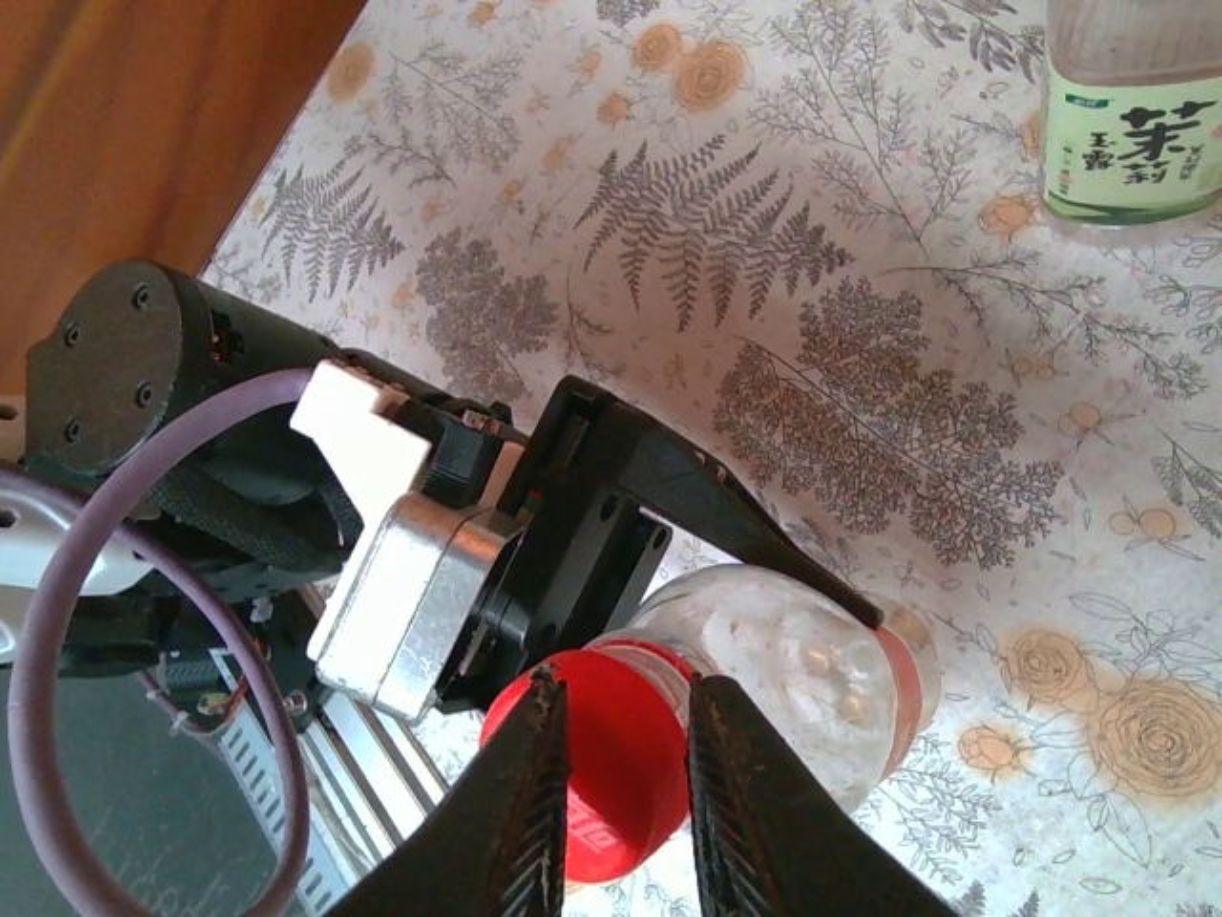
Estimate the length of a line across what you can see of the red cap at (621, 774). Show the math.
Real size: about 2.7 cm
Opposite edges: (609, 658), (632, 871)
Apparent size = sqrt((632 - 609)^2 + (871 - 658)^2) = 214 px
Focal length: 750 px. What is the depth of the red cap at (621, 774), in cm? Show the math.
Distance = focal length * real size / apparent size = 750 * 2.7 / 214 = 9.5 cm
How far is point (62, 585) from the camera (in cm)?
14.2
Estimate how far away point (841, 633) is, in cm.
16.9
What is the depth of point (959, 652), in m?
0.300
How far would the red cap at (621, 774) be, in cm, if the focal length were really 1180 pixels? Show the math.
Distance = focal length * real size / apparent size = 1180 * 2.7 / 214 = 14.9 cm
